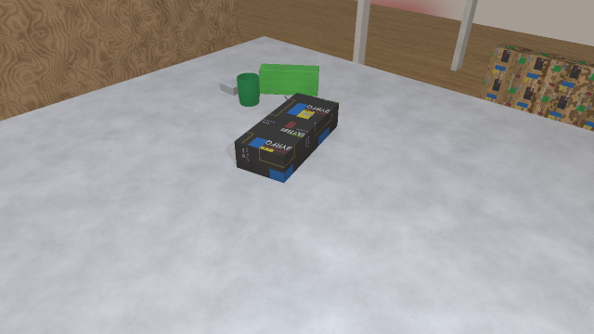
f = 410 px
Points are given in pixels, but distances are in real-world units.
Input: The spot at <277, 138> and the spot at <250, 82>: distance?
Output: 23.3 centimetres
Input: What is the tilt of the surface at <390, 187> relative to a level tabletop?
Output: 0°
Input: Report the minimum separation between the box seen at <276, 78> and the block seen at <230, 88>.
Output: 3.6 centimetres
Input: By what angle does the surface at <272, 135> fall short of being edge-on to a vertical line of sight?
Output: 90°
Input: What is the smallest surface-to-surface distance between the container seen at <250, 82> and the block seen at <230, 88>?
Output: 2.9 centimetres
